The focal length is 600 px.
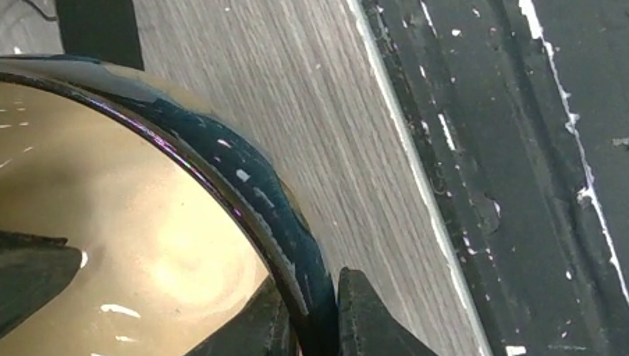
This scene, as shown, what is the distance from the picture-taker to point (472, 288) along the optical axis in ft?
0.913

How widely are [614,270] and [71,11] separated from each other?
9.80 inches

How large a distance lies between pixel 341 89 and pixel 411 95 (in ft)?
0.107

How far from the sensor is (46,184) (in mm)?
161

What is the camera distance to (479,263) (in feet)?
0.897

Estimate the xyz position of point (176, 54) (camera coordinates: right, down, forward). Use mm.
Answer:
(-70, -62, 306)

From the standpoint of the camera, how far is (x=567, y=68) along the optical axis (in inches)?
9.37

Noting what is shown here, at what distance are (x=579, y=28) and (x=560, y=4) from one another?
0.039 ft

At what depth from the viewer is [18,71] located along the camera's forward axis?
0.362 feet

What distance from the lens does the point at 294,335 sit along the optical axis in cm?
11.0

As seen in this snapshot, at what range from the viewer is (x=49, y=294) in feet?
0.548

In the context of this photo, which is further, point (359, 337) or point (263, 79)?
point (263, 79)

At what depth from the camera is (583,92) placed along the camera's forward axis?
238mm

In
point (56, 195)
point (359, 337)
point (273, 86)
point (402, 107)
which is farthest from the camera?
point (273, 86)

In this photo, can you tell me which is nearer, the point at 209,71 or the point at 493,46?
the point at 493,46

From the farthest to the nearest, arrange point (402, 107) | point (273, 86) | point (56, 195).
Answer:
point (273, 86), point (402, 107), point (56, 195)

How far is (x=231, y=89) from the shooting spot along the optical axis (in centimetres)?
30.0

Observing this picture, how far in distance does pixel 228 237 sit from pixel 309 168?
5.24 inches

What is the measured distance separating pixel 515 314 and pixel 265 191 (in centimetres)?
19.8

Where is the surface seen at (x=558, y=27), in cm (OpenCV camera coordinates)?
(9.6, -5.9, 23.6)

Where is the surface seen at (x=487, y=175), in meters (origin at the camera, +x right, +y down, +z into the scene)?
(0.076, -0.001, 0.262)

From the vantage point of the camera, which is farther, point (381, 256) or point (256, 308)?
point (381, 256)

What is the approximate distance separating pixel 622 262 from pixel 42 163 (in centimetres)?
22.3
